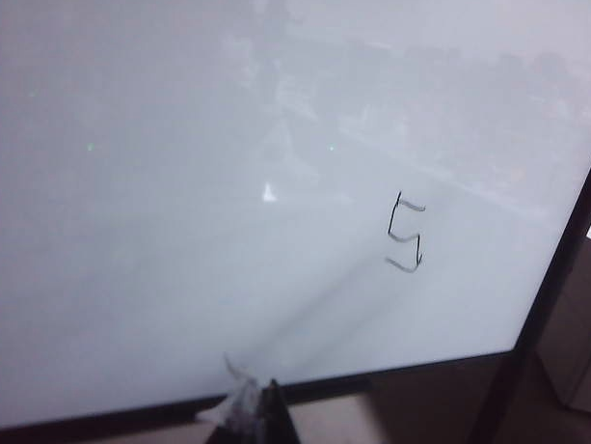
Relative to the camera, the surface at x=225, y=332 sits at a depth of 56.9 centimeters.
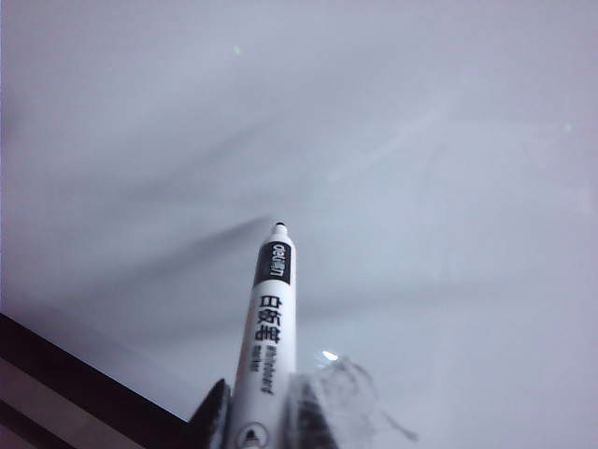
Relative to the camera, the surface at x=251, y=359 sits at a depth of 11.2 centimeters.
